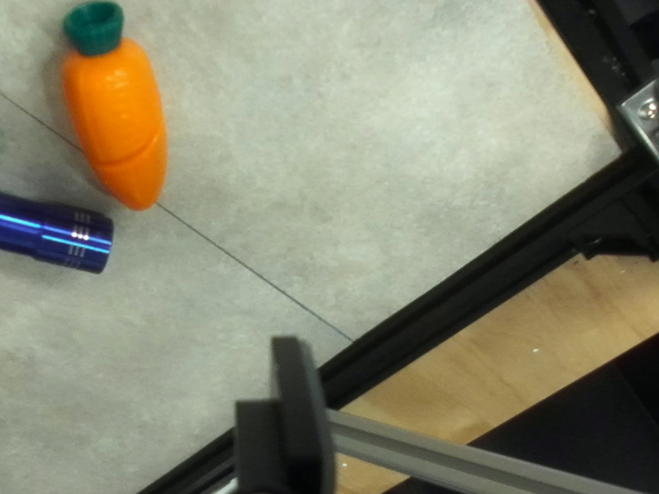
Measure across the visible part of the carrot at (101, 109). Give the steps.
True size ~ 3.4 cm
Endpoints: (68, 118), (160, 95)
Size in pixels = sqrt((160 - 68)**2 + (118 - 95)**2) = 95 px
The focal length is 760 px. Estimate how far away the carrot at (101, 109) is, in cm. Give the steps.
Depth = focal length * true size / size in pixels = 760 * 3.4 / 95 = 27.2 cm
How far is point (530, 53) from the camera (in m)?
0.310
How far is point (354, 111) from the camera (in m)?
0.319
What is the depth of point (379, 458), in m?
0.384
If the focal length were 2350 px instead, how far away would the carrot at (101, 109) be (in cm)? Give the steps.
Depth = focal length * true size / size in pixels = 2350 * 3.4 / 95 = 84.1 cm
